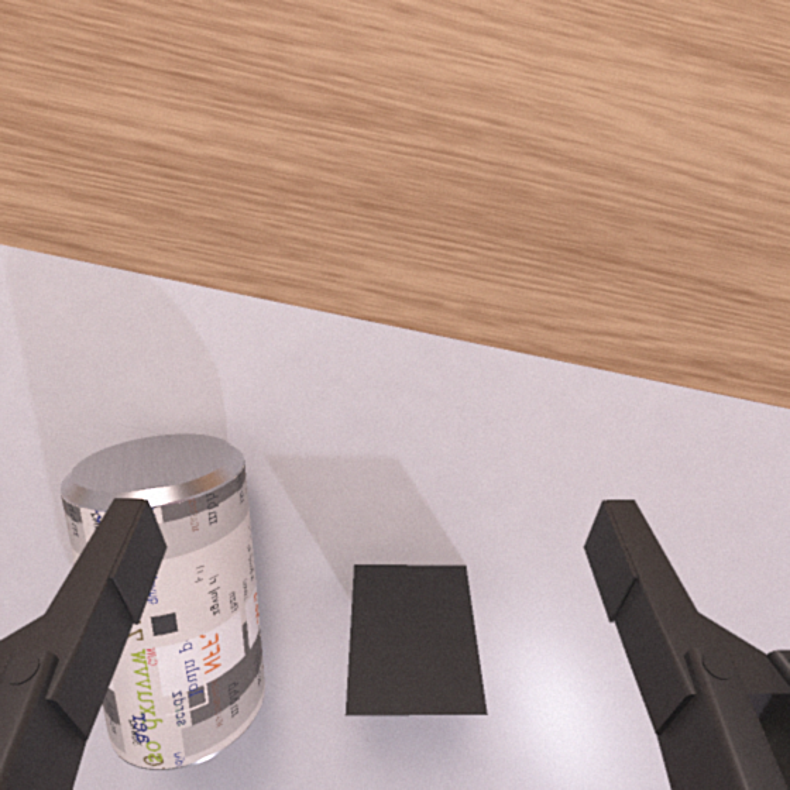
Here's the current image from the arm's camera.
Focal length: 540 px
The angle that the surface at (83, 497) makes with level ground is 51 degrees.
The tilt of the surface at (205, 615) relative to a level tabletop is 40 degrees.
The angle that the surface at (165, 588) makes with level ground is 19 degrees.
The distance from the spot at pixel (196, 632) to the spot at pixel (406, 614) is 9.0 cm.
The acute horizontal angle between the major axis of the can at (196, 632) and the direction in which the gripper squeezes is 89 degrees.
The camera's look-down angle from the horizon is 74 degrees.
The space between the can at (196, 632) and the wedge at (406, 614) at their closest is 4.0 cm.
